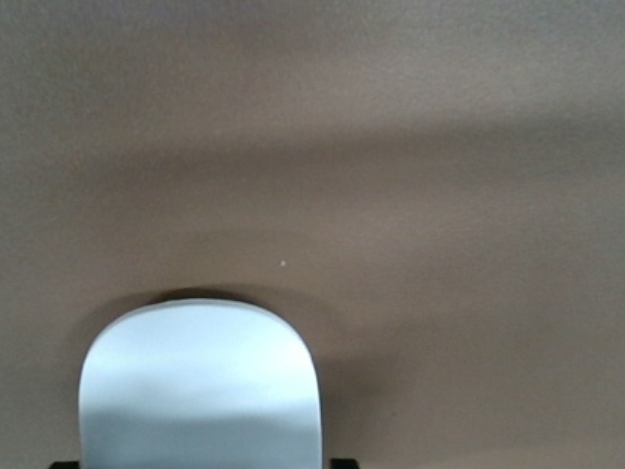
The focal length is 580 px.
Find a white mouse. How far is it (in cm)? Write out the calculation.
Position in the image: (200, 414)
Edges: (83, 462), (321, 446)
Span in pixels = √((321 - 83)² + (462 - 446)²) = 239 px
Actual span ≈ 5.9 cm
Depth = focal length · actual span / span in pixels = 580 · 5.9 / 239 = 14.3 cm
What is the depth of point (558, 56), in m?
0.115
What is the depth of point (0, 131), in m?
0.119
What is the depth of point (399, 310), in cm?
14.2
